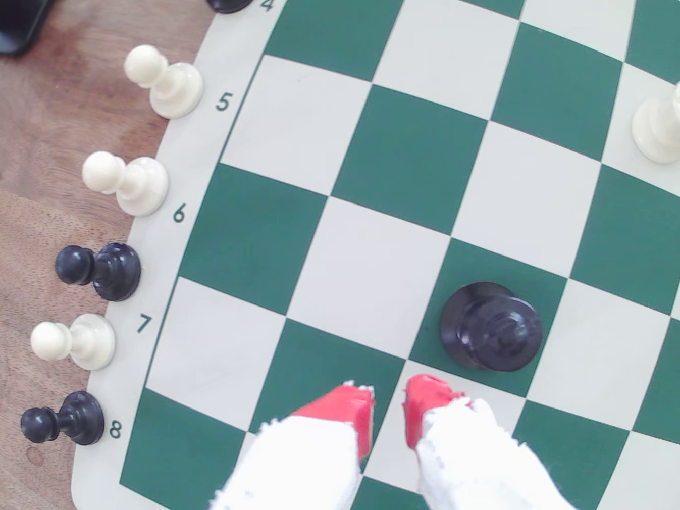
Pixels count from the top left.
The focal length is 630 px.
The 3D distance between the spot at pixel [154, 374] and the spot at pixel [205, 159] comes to 69 millimetres.
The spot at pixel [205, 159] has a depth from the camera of 189 millimetres.
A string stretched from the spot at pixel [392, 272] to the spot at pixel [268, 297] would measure 37 millimetres.
